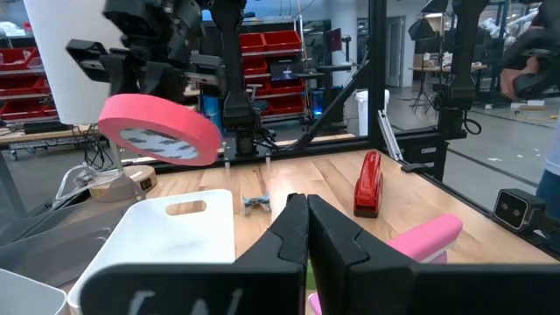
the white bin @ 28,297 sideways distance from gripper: 0.24m left
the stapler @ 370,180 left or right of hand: right
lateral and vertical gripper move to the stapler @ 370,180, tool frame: 0.14m right, then 0.14m down
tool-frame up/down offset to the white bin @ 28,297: 0.15m down
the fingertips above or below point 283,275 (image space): above
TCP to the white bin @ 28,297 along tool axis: 0.10m
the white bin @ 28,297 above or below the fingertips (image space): below
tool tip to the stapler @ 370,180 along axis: 0.35m
